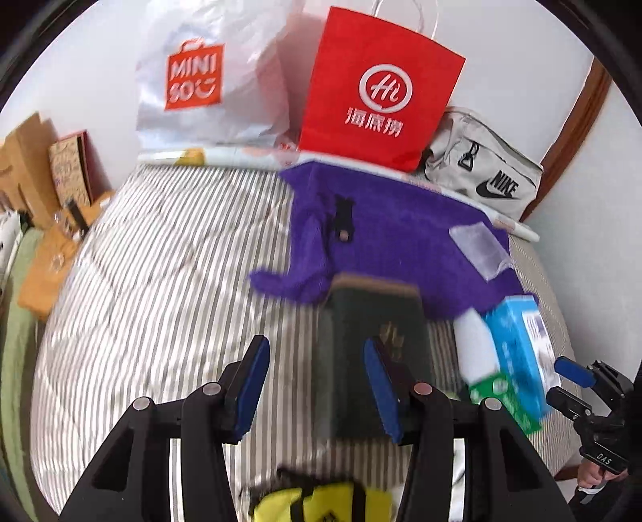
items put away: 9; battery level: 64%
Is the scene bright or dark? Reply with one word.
Bright
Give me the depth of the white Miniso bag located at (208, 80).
Around 21.3 centimetres.
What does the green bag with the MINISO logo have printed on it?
The bag with the MINISO logo is white rather than green, and the logo is printed in a red-orange square.
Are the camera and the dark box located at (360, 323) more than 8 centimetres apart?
Yes.
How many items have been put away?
9 items have been put away.
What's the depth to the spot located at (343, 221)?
Around 30.7 centimetres.
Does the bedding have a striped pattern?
Yes, the bedding is covered in thin stripes.
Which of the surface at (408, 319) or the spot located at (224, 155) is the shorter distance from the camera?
The surface at (408, 319).
